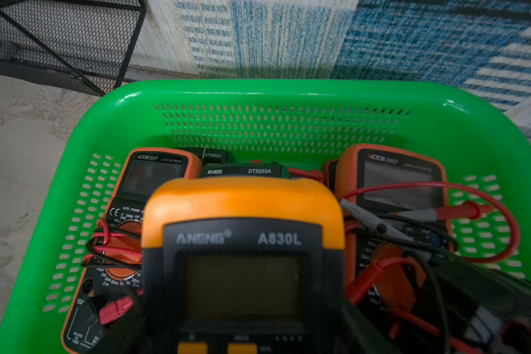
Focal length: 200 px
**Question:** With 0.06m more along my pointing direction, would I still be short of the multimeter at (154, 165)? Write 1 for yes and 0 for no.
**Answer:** 1

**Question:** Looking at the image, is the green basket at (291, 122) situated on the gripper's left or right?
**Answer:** Right.

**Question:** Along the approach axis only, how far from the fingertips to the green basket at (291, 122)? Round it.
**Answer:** Approx. 15cm.

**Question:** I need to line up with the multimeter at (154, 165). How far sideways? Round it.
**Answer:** 9cm to the left.

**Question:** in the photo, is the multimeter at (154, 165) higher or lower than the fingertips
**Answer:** Higher.

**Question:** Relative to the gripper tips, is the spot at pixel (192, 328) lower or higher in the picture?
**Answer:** Lower.

